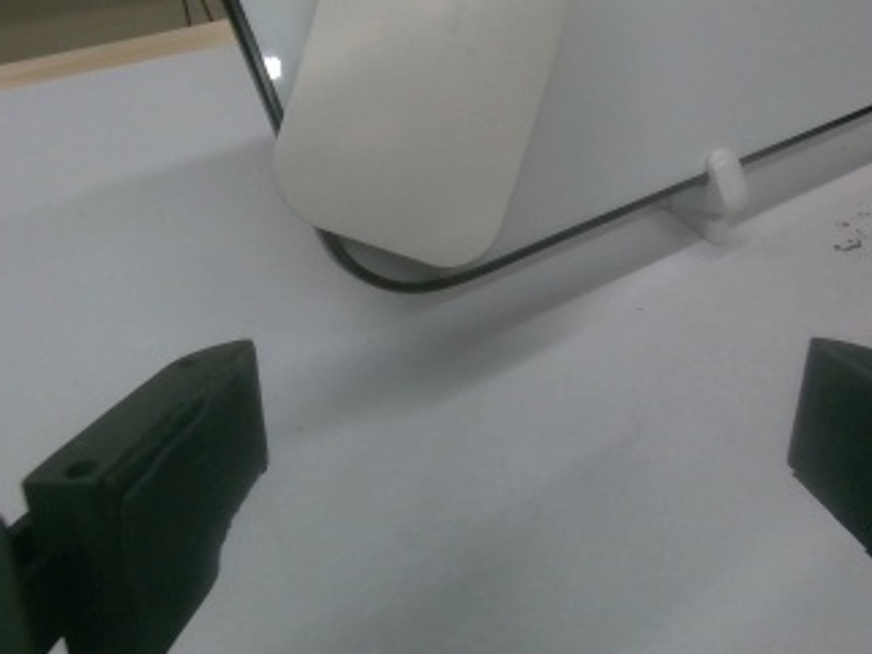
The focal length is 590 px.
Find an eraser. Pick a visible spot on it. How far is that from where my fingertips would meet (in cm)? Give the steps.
Where the fingertips would meet: pixel (519, 366), depth ≈ 11.4 cm
Eraser: pixel (423, 115), depth ≈ 14.9 cm
Ahead = object depth − fingertip depth = 14.9 − 11.4 = 3.5 cm
Right of the fingertips ≈ -2.1 cm
Down from the fingertips ≈ -6.1 cm
Total distance = √(ahead² + right² + down²) = √(3.5² + (-2.1)² + (-6.1)²) = 7.3 cm
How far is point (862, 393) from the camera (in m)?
0.079
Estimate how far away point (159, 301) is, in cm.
21.8
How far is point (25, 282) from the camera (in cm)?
22.6
